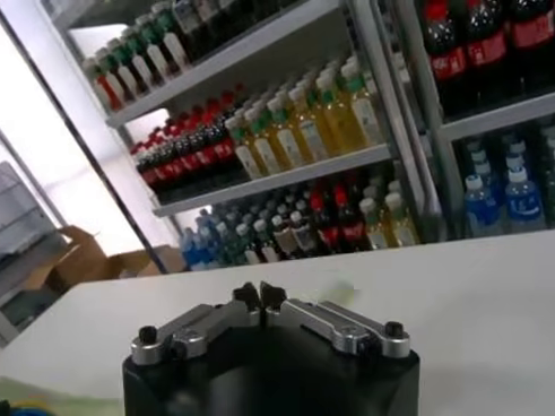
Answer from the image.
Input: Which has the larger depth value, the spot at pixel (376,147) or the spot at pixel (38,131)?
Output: the spot at pixel (38,131)
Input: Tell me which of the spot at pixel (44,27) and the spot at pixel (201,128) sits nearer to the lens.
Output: the spot at pixel (201,128)
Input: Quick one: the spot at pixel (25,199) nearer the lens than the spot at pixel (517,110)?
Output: no
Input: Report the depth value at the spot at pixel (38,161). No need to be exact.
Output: 2.7 meters
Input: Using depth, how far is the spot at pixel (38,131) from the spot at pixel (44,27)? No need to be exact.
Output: 0.8 meters
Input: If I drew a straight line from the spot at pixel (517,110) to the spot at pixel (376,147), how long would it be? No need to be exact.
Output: 0.3 meters
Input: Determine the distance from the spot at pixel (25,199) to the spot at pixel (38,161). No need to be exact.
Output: 0.5 meters
